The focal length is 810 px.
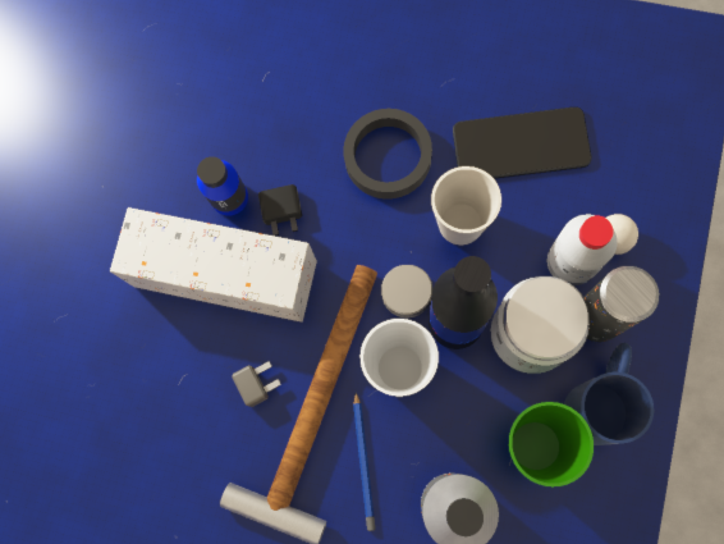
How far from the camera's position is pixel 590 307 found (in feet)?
2.62

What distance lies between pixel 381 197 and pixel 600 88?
28.0 centimetres

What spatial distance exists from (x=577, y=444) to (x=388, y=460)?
19.7cm

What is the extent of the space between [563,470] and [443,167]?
358mm

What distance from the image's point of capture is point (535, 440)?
850mm

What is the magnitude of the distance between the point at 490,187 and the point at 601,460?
1.006 feet

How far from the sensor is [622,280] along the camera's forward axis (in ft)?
2.47

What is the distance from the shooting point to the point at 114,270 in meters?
0.84

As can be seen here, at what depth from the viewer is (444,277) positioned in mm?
743

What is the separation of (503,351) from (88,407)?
45.6 centimetres

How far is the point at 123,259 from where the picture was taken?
0.84m

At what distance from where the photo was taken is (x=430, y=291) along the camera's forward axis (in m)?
0.87

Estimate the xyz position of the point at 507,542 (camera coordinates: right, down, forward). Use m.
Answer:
(0.150, 0.279, 0.832)

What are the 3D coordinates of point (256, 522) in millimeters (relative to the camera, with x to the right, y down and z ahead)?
(-112, 266, 850)

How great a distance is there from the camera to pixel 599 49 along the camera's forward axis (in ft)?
3.12

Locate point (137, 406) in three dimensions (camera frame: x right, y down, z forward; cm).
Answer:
(-24.8, 14.8, 88.5)

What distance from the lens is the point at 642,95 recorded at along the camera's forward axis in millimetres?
935

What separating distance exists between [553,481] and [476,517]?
132mm
